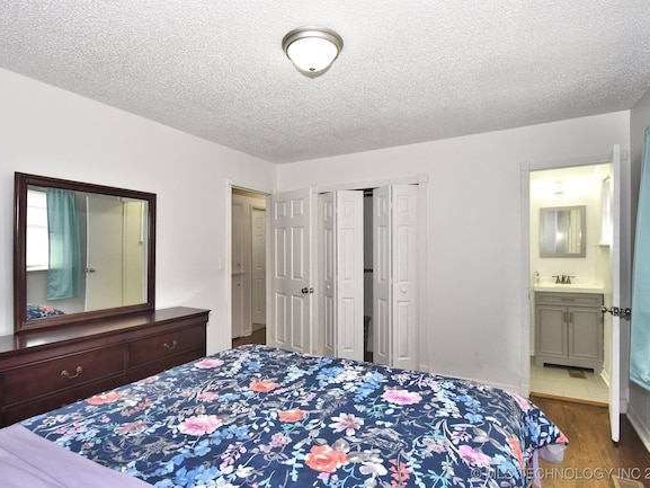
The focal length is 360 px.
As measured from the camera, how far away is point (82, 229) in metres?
2.54

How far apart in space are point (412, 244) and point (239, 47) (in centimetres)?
256

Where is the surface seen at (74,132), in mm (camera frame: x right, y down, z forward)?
(-1746, -778, 2465)

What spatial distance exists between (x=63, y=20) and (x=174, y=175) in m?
1.58

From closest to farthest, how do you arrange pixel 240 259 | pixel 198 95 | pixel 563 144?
pixel 198 95, pixel 563 144, pixel 240 259

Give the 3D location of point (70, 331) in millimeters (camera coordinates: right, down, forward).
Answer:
(-1596, 550, 2213)

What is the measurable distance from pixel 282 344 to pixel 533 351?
307 centimetres

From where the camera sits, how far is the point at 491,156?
342 cm

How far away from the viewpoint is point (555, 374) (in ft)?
13.0

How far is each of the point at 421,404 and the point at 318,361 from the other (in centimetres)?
73

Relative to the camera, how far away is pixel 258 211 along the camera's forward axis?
20.1 feet

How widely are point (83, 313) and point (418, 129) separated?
10.1 feet

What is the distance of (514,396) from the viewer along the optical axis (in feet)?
5.54

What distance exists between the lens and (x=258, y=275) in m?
6.06

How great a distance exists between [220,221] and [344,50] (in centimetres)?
223

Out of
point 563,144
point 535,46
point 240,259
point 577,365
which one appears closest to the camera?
point 535,46

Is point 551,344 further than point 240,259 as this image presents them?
No

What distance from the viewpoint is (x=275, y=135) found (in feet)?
11.4

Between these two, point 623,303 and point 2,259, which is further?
point 623,303

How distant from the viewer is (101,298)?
2.63 meters

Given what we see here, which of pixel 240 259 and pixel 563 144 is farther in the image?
pixel 240 259

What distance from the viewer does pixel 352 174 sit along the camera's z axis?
13.7 feet

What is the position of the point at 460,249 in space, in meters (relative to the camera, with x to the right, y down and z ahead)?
(1.32, 0.05, 3.55)
